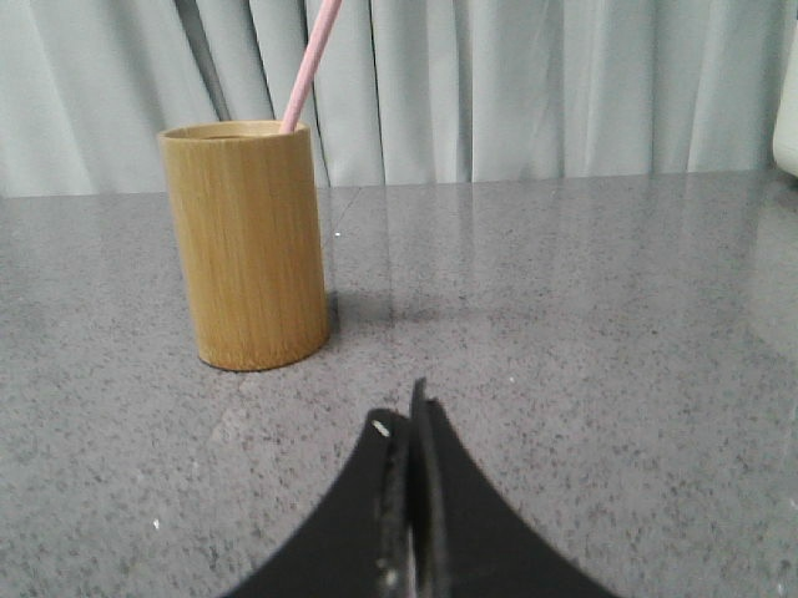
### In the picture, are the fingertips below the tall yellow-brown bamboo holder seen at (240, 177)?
Yes

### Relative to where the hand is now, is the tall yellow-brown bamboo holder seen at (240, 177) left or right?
Left

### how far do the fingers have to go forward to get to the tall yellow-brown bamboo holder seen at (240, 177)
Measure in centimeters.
Approx. 21.1 cm

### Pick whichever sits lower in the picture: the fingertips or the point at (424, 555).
The point at (424, 555)

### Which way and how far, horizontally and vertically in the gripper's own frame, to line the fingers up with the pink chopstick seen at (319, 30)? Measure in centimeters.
Left by 4.2 cm, then up by 8.1 cm

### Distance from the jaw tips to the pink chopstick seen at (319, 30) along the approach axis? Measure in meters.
Approx. 0.230 m

